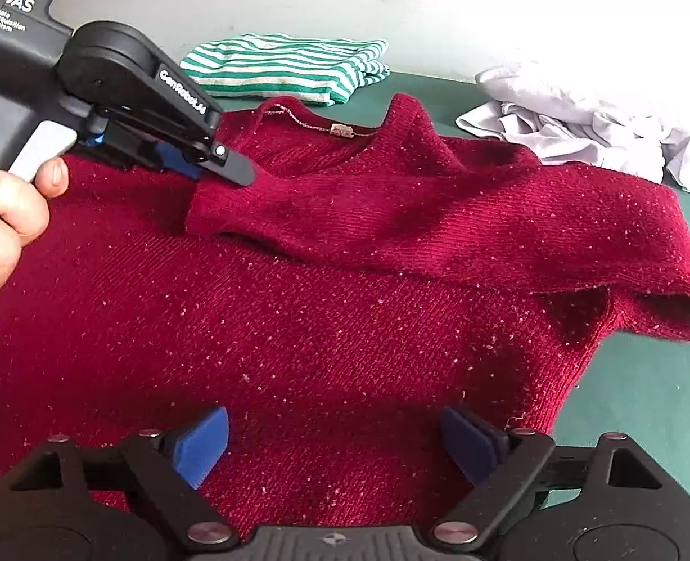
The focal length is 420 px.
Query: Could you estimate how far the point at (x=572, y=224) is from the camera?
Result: 19 cm.
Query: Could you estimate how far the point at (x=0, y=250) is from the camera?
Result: 12 cm.
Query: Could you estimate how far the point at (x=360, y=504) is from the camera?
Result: 12 cm.
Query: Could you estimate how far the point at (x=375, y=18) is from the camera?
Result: 53 cm.
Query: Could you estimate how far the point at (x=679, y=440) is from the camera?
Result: 13 cm.
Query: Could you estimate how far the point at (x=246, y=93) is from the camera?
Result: 46 cm.
